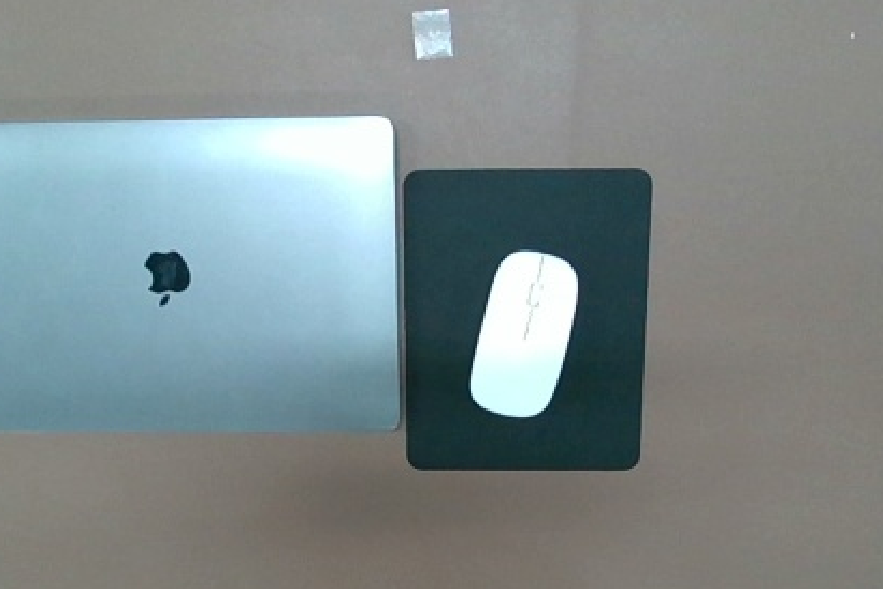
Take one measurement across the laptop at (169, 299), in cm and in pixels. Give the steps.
Real span ≈ 20.9 cm
Edges: (166, 122), (172, 431)
Apparent span = √((172 - 166)² + (431 - 122)²) = 309 px
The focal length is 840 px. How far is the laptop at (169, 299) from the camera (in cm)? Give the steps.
Distance = focal length · real span / apparent span = 840 · 20.9 / 309 = 56.8 cm
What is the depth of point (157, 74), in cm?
53.9
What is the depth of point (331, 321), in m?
0.56
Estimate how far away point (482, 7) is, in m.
0.52
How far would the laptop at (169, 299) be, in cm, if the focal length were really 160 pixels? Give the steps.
Distance = focal length · real span / apparent span = 160 · 20.9 / 309 = 10.8 cm
